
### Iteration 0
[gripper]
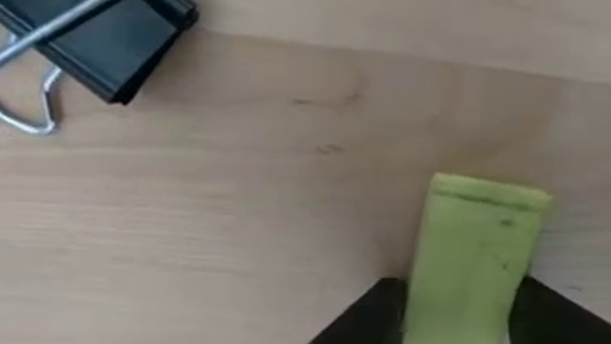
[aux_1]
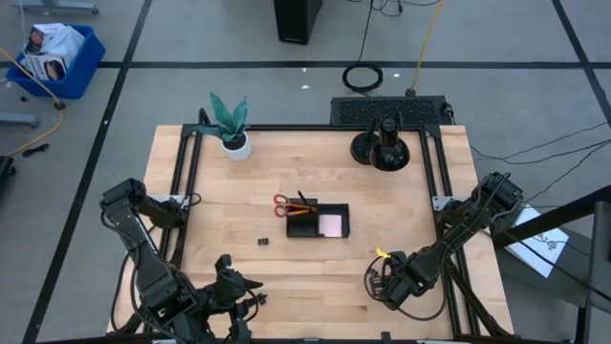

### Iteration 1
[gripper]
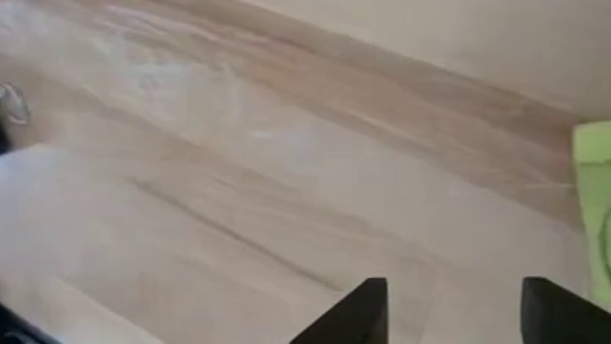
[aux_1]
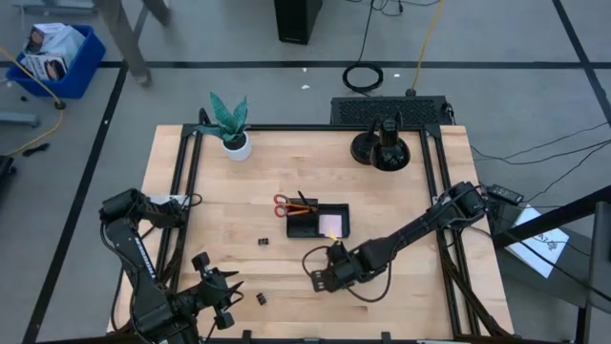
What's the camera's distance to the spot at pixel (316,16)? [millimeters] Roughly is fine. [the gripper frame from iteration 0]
~81 mm.
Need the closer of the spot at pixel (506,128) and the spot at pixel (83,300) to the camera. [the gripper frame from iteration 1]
The spot at pixel (506,128).
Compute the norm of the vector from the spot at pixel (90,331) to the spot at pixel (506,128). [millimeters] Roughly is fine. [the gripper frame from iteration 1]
~222 mm.
